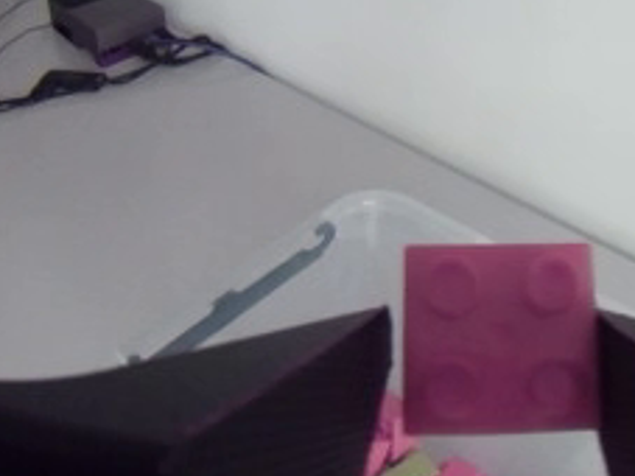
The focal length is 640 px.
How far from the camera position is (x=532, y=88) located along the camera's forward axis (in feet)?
1.697

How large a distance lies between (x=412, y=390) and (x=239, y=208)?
492 millimetres

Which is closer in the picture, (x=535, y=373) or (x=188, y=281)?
(x=535, y=373)

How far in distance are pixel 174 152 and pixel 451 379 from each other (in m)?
0.603

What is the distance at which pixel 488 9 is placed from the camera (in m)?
0.511

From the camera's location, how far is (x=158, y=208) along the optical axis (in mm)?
612

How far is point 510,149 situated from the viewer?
22.54 inches

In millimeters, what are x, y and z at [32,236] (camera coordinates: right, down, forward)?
(-286, 7, 589)

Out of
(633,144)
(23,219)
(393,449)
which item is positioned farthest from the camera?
(23,219)

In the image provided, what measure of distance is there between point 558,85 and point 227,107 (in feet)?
1.315

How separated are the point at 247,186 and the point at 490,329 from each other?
20.66 inches

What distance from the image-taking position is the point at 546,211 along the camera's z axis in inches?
22.53

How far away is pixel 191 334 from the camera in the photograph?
0.272m

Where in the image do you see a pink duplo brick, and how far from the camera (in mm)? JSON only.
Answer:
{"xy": [499, 334], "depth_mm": 120}

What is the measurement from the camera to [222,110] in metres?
0.744

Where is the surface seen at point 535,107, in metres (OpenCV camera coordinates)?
(0.189, -0.114, 0.525)

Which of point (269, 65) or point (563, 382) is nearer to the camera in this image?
point (563, 382)

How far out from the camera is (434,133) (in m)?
0.639
